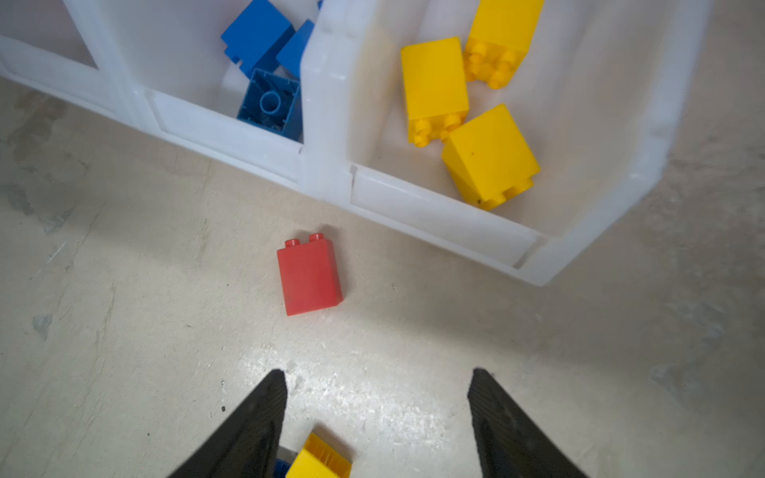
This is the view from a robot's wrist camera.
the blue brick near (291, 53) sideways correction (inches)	2.1 to the left
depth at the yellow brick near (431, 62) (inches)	5.6
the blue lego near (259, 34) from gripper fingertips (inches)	8.0
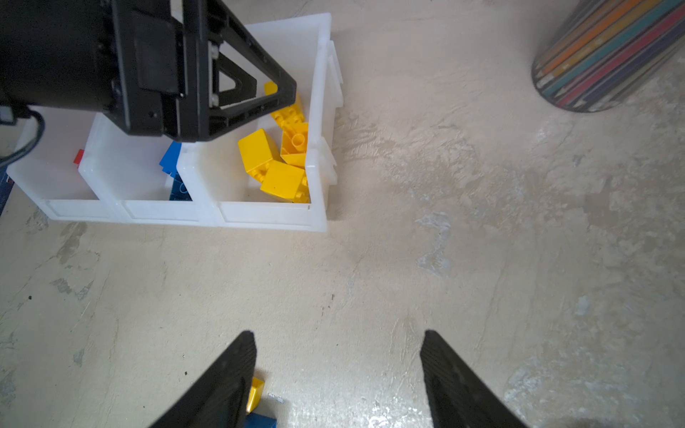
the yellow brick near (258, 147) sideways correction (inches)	3.2 to the left
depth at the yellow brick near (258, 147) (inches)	10.0
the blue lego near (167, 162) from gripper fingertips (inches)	12.3
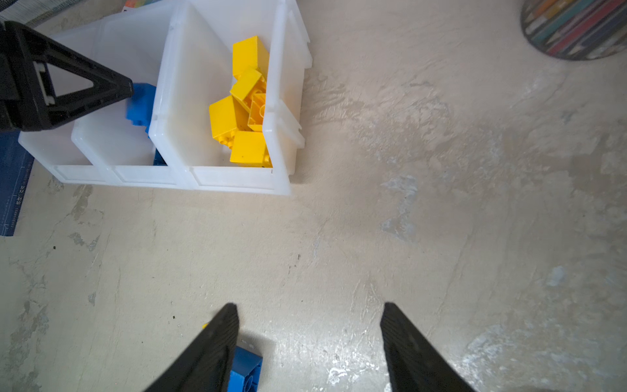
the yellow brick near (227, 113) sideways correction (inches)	3.4 to the left
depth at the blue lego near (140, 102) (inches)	9.7
